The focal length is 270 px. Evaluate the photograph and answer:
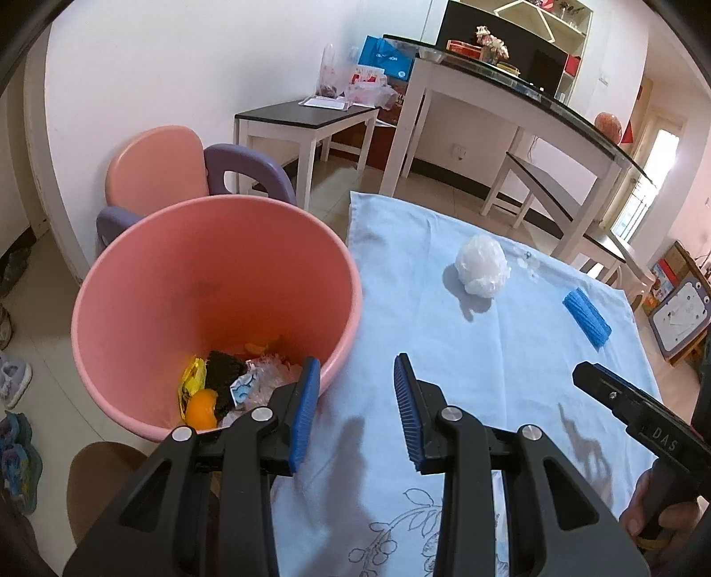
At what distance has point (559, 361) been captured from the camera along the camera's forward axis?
0.744 feet

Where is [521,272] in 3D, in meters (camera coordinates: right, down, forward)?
(0.213, -0.027, 0.308)

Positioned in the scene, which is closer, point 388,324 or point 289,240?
point 388,324

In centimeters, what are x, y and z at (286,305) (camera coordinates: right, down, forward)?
(-7.4, 1.3, 28.3)

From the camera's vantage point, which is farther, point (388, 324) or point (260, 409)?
point (388, 324)

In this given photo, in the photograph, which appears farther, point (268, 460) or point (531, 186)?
point (531, 186)

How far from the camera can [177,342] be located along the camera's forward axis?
0.277 metres

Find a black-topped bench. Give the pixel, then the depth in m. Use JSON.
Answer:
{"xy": [307, 116], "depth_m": 0.795}

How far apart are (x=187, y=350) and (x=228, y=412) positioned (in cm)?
9.8

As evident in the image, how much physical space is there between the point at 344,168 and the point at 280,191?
1.123 m

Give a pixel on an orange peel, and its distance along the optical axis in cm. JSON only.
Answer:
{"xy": [202, 406], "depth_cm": 25.9}

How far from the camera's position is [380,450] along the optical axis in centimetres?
14.2

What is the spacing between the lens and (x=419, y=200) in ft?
4.860

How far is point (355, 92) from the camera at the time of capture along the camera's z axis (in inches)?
45.37

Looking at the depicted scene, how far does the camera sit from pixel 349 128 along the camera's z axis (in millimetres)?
1514

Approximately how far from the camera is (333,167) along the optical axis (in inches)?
61.45

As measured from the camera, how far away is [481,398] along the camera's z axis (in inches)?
7.30

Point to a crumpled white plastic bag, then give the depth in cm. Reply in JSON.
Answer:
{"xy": [481, 265], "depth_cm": 23.7}

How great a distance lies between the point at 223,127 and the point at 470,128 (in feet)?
4.948

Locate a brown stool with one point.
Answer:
(102,470)

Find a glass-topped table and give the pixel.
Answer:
(510, 84)

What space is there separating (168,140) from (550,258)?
0.779m

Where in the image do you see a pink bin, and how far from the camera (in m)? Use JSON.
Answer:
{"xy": [177, 275], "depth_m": 0.250}
